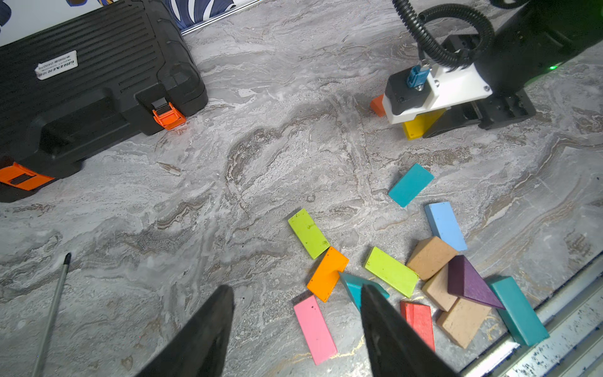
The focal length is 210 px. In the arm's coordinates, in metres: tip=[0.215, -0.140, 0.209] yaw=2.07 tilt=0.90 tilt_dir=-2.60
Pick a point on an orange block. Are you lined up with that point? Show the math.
Orange block: at (323, 281)
Where the gripper would land if lowered straight down: (305, 286)
Offset right in the picture ≈ 0.023 m
Offset up in the picture ≈ 0.005 m
Picture right, in the arm's axes = (cos(yaw), sin(yaw)) = (cos(2.07), sin(2.07)) = (-0.479, 0.878)
Picture up, in the arm's axes = (-sin(yaw), cos(yaw)) = (-0.878, -0.479)
Move = offset right × picture right + offset up × picture up = 0.023 × (-0.479, 0.878) + 0.005 × (-0.878, -0.479) = (-0.015, 0.018) m
Goal = tip + move = (0.215, -0.140) + (-0.015, 0.018) = (0.200, -0.122) m
Length of the move = √((-0.015)² + 0.018²) = 0.023 m
Lined up (within 0.02 m)? 0.023 ≥ 0.02, so no
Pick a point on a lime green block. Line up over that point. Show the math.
Lime green block: at (382, 264)
Where the gripper would land if lowered straight down: (305, 286)
Offset right in the picture ≈ 0.098 m
Offset up in the picture ≈ 0.024 m
Picture right, in the arm's axes = (cos(yaw), sin(yaw)) = (cos(2.07), sin(2.07)) = (-0.479, 0.878)
Picture up, in the arm's axes = (-sin(yaw), cos(yaw)) = (-0.878, -0.479)
Move = offset right × picture right + offset up × picture up = 0.098 × (-0.479, 0.878) + 0.024 × (-0.878, -0.479) = (-0.068, 0.075) m
Goal = tip + move = (0.215, -0.140) + (-0.068, 0.075) = (0.147, -0.065) m
Length of the move = √((-0.068)² + 0.075²) = 0.101 m
Already lined up (within 0.02 m)? 0.101 ≥ 0.02, so no
